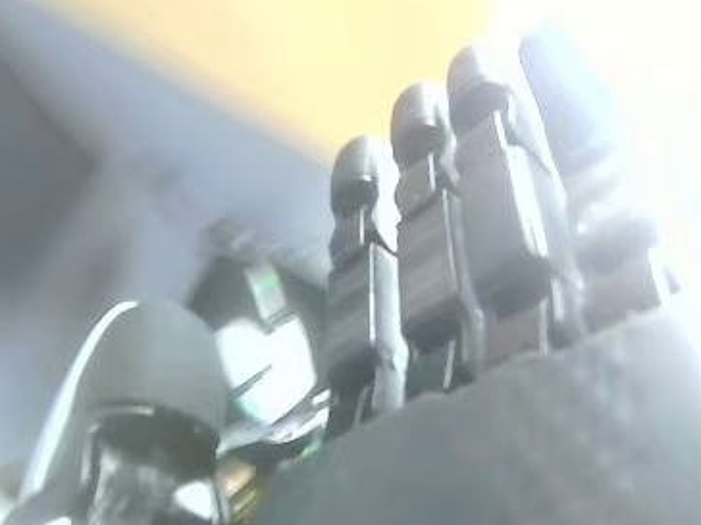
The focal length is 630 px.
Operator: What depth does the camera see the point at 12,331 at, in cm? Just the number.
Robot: 57.3
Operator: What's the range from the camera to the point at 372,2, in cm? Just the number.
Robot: 25.6
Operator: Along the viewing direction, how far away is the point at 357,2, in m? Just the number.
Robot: 0.256
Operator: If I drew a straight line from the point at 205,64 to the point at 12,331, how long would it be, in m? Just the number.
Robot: 0.410
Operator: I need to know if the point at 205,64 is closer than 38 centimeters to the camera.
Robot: Yes
